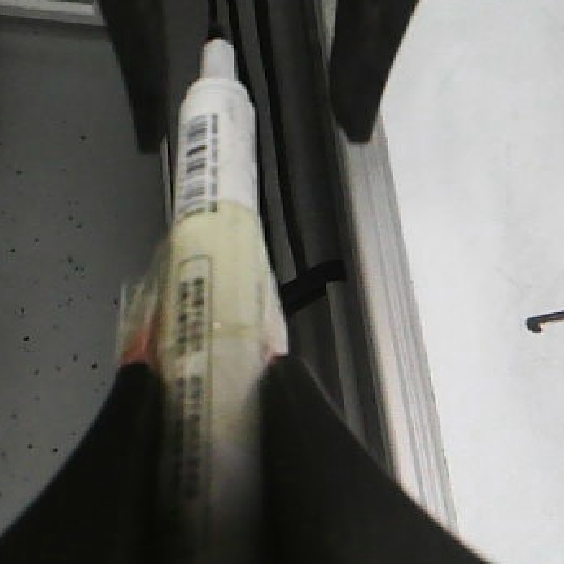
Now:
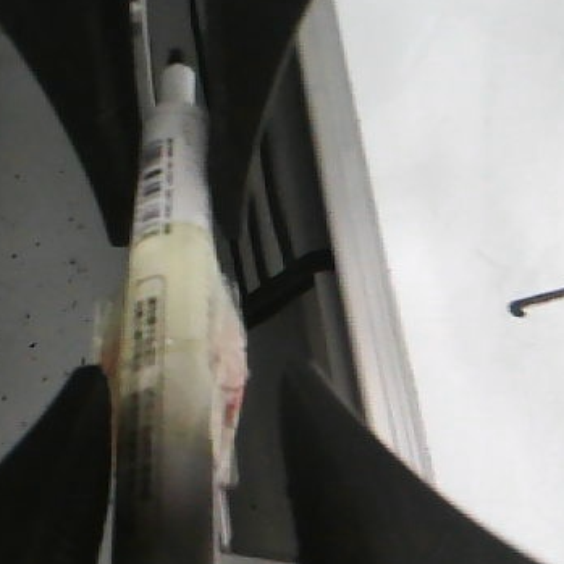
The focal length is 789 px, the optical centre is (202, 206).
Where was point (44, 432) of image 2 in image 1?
on the gripper
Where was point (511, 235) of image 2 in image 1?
[531, 255]
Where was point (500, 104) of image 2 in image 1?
[526, 131]
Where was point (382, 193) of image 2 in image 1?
[407, 208]
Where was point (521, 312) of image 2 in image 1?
[538, 328]
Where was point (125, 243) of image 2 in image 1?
moved
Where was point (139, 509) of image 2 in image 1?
on the gripper
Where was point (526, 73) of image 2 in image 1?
[553, 104]
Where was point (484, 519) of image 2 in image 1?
[491, 521]
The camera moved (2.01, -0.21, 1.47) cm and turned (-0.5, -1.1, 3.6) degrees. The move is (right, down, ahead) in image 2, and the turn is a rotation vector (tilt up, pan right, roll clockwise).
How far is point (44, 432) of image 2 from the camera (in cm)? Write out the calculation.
Match in image 1: it moves with the camera, so can't triangulate
Depth ≈ 9.1 cm
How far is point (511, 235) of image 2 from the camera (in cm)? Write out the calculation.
Match in image 1: (531, 255)
Lens distortion: small
Without the rotation = (531, 255) rotated by (0.5, 1.1, -3.6) degrees = (551, 227)
Disparity in x = 551 − 511 = 40 px
Pixels from centre = 551 − 202 = 349 px
Depth = (focal length × move right − pixels from centre × move ahead) ÷ disparity = (789 × 2.01 − 349 × 1.47) ÷ 40 = (1585.89 − 513.03) ÷ 40 = 1072.86 ÷ 40 = 26.8 cm
